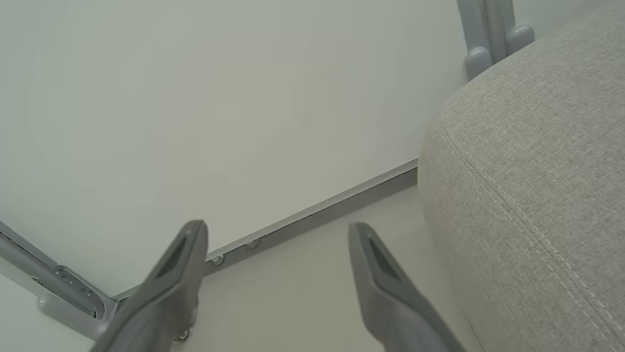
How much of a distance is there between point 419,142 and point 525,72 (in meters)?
0.384

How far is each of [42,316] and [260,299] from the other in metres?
0.447

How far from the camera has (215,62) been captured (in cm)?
57.2

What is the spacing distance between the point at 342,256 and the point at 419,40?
1.356 feet

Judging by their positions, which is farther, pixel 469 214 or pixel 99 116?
pixel 99 116

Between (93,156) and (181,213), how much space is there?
0.674 feet

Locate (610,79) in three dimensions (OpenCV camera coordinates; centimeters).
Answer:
(21.0, -6.8, 27.7)

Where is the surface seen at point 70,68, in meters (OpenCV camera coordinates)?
(-0.387, -0.175, 0.530)

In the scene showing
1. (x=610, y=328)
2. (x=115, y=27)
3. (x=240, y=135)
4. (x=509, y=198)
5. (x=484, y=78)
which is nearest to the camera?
(x=610, y=328)

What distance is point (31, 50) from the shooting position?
503mm

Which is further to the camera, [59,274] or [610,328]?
[59,274]

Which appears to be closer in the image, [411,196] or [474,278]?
[474,278]

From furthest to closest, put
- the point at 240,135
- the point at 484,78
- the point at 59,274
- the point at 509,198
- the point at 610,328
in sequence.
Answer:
the point at 59,274 > the point at 240,135 > the point at 484,78 > the point at 509,198 > the point at 610,328

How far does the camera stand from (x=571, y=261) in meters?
0.219

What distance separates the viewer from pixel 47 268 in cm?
72.5

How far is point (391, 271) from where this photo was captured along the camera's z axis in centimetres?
9.0

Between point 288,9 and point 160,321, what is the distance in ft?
1.825

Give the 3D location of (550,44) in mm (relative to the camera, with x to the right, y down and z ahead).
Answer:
(213, -117, 350)

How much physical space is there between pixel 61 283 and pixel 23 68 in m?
0.494

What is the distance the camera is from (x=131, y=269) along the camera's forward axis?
793mm

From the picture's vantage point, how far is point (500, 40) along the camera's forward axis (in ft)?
2.075

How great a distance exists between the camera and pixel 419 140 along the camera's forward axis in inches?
28.30

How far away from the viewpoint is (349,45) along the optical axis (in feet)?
1.960
